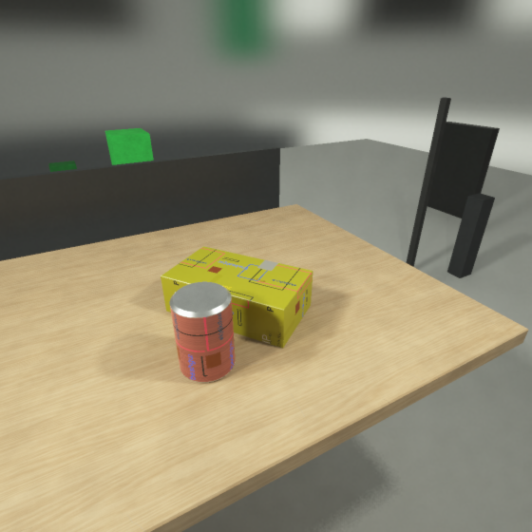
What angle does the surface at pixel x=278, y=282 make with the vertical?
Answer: 90 deg.
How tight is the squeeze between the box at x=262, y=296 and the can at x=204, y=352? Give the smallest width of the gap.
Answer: 3.4 cm.
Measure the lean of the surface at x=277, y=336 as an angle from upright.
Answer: 0 deg.
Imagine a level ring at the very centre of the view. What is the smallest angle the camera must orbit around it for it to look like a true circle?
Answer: 61 deg.
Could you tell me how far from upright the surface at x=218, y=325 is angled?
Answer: 0 deg.
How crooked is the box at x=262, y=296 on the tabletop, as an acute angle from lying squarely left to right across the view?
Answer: 26 deg.
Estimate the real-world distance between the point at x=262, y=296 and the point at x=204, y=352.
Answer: 12.0 cm.
